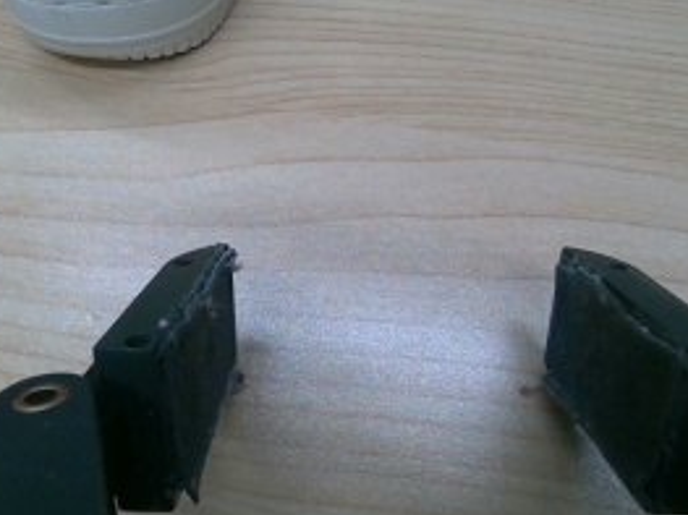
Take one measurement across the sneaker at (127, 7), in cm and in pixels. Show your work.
Physical size ~ 5.1 cm
Opposite edges: (11, 7), (231, 7)
Apparent size = 231 - 11 = 220 px
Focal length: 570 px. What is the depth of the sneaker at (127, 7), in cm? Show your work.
Depth = focal length * physical size / apparent size = 570 * 5.1 / 220 = 13.2 cm
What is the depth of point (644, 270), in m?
0.12
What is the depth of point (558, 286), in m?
0.09
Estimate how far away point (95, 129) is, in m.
0.14
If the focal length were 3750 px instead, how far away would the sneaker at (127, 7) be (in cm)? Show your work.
Depth = focal length * physical size / apparent size = 3750 * 5.1 / 220 = 86.9 cm
